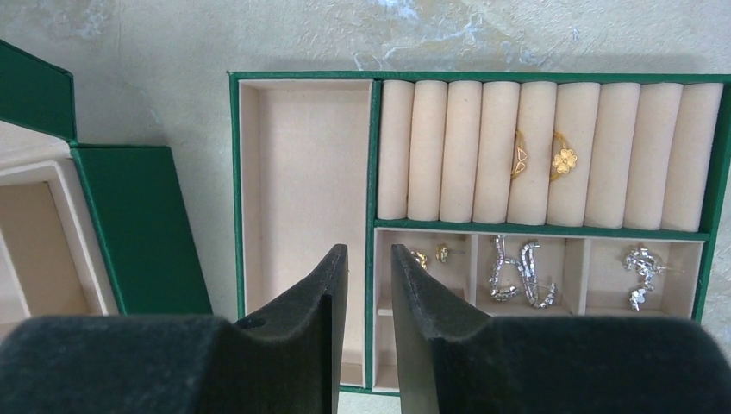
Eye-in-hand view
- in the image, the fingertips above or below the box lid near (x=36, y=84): below
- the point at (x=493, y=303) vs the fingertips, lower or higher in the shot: lower
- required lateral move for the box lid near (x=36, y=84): left
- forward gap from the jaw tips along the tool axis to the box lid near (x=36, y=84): 0.04 m
